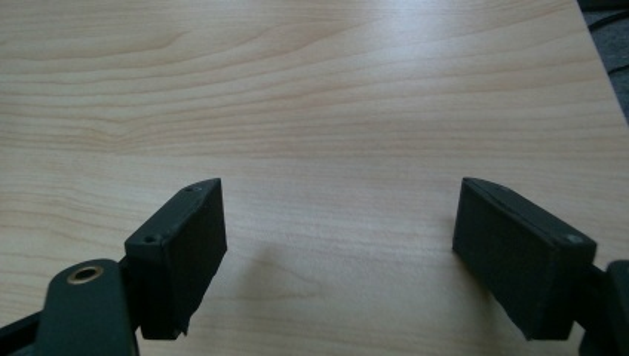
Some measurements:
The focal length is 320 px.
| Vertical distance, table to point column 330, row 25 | 0.0 cm |
